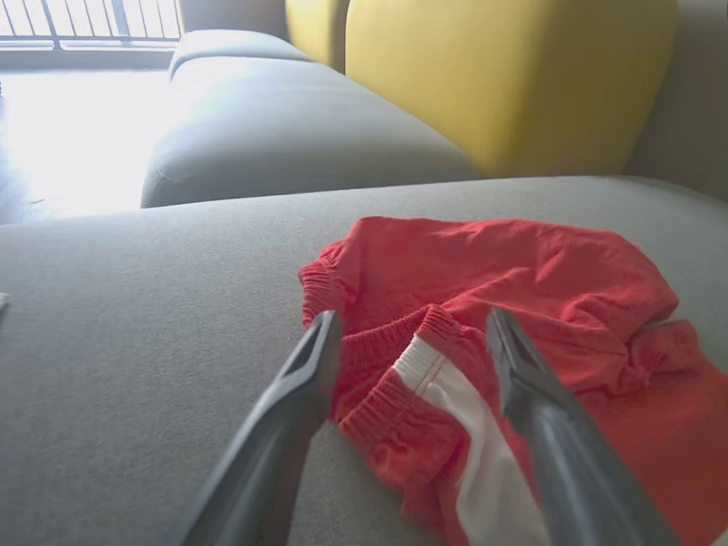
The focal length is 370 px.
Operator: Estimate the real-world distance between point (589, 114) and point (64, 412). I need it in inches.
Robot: Approximately 29.8 inches
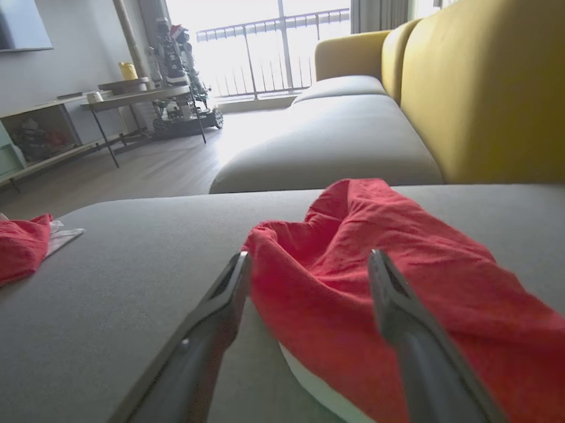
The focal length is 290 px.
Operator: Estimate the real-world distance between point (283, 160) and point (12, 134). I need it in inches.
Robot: Approximately 91.6 inches
